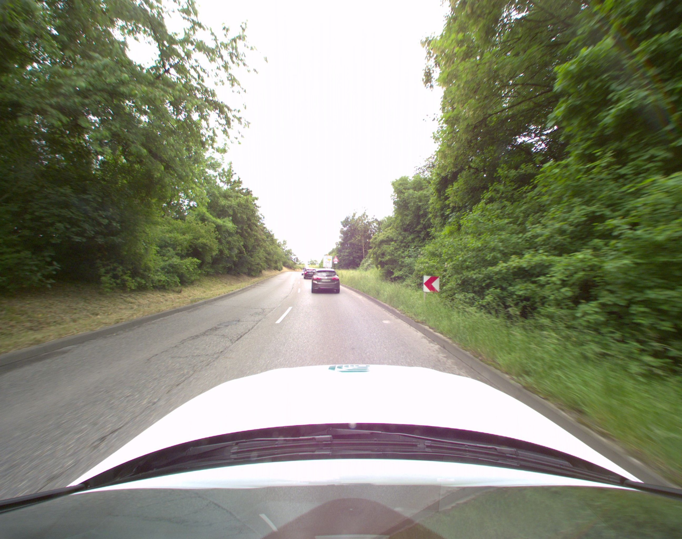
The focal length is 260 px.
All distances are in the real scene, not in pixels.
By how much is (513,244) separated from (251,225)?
19873 mm

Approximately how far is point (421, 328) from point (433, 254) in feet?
15.0

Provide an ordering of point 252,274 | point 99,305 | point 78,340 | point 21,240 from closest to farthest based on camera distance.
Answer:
point 78,340
point 21,240
point 99,305
point 252,274

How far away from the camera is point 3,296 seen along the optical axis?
6.20 m

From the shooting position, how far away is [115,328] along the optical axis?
6128 mm

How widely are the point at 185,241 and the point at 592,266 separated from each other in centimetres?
1535

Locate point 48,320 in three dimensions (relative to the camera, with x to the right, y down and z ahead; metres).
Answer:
(-7.29, 1.26, 6.25)

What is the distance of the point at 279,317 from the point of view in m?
7.96

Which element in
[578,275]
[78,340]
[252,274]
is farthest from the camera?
[252,274]

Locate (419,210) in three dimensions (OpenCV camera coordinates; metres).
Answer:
(5.01, -3.89, 17.45)

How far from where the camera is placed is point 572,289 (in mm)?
3761

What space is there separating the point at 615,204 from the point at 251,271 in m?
29.8

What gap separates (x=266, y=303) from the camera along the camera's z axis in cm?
1091

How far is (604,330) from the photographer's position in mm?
3321

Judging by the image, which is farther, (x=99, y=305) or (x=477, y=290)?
(x=99, y=305)

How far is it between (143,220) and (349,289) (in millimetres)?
12819

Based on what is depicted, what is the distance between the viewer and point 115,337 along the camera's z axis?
5763mm

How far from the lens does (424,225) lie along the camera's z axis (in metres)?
17.8

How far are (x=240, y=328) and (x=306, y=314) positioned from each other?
8.14ft

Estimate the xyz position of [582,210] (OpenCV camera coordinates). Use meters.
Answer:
(3.57, -0.85, 3.84)

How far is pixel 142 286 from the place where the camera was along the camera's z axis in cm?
1015

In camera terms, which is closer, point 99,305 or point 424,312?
point 424,312

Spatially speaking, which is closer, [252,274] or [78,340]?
[78,340]
